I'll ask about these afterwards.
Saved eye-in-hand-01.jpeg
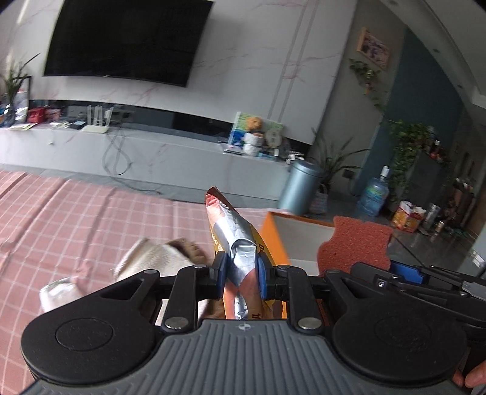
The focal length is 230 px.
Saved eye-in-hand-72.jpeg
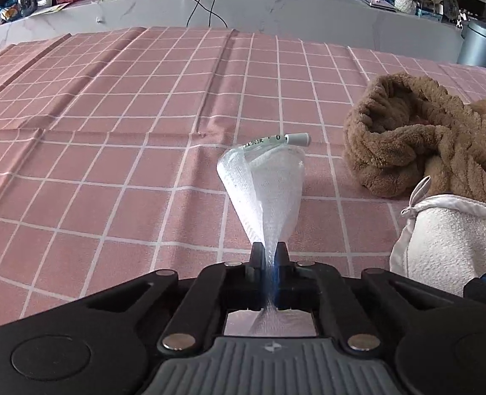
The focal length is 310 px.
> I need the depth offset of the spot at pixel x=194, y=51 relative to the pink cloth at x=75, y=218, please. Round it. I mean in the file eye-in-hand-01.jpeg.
0.9 m
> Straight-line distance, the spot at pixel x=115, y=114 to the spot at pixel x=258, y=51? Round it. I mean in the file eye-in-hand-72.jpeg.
0.2 m
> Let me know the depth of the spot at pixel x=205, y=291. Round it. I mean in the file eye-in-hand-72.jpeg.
0.1 m
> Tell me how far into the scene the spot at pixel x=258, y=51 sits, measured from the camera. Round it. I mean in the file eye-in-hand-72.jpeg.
0.4 m
